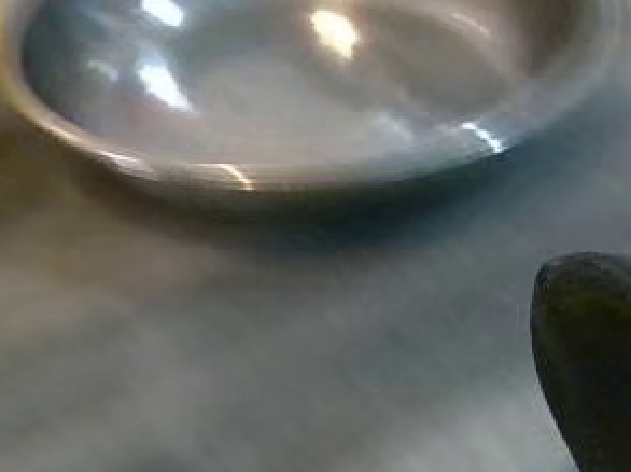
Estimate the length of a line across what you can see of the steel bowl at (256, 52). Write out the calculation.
Physical size ≈ 14.9 cm
Endpoints: (5, 86), (607, 5)
Apparent size = √((607 - 5)² + (86 - 5)²) = 607 px
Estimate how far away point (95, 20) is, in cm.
25.2
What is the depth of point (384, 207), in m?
0.208
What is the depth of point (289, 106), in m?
0.242
